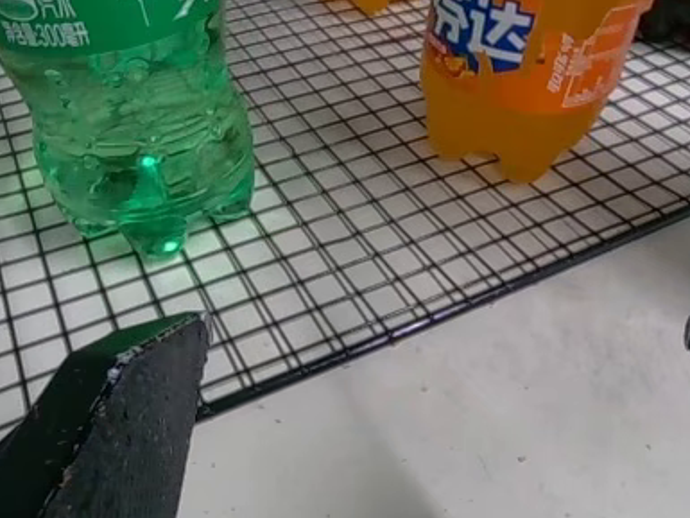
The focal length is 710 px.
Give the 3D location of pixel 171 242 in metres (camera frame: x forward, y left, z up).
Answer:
(0.220, 0.053, 0.005)

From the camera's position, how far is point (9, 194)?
251 mm

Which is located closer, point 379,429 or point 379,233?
point 379,429

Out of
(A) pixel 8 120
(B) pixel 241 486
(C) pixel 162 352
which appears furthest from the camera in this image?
(A) pixel 8 120

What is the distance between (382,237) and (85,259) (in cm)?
9.3

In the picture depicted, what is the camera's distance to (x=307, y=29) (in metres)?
0.343

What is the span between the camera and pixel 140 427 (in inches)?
3.09

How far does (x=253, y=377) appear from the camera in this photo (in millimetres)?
184

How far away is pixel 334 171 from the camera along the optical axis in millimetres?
255

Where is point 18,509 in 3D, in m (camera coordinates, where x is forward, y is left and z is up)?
(0.059, 0.027, -0.021)

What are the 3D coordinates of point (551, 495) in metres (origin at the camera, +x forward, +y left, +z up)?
(0.152, -0.045, -0.052)

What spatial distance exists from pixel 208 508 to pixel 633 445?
0.321 feet

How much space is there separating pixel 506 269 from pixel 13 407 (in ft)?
0.456

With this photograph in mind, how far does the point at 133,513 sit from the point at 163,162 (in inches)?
5.56

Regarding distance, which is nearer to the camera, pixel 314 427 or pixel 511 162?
pixel 314 427

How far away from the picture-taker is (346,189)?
0.248 metres

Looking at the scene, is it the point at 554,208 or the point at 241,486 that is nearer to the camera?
the point at 241,486

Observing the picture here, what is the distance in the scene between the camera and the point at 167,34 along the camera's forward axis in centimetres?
17.9

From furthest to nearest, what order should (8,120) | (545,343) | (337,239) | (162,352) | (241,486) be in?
(8,120) > (337,239) > (545,343) > (241,486) > (162,352)

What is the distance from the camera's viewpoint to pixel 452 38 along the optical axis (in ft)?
0.697

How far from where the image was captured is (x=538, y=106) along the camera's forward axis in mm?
213

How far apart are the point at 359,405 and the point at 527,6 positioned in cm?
11.6
